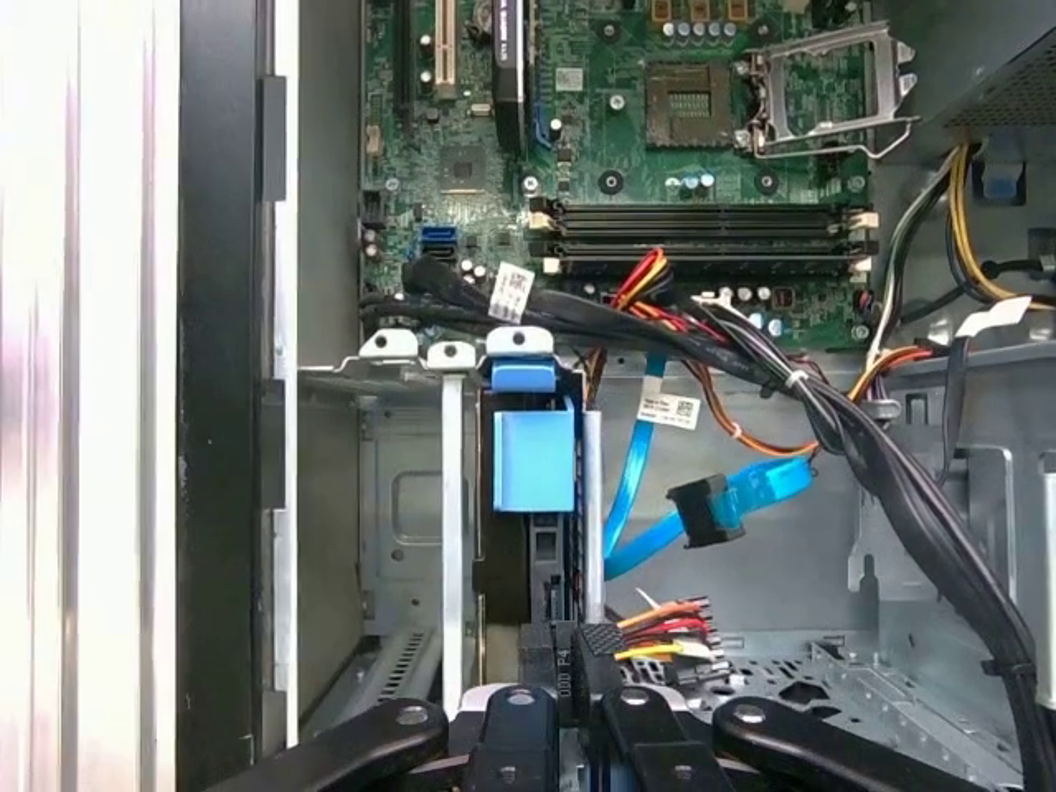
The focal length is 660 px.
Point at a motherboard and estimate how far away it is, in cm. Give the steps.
Pixel: (558, 139)
Edge pixels: (363, 174), (868, 174)
Size in the image = 868 - 363 = 505 px
Actual size ≈ 24.4 cm
Distance from the camera = focal length * actual size / size in the image = 660 * 24.4 / 505 = 31.9 cm
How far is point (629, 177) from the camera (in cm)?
31.5
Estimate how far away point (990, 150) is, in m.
0.311
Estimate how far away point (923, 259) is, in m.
0.321
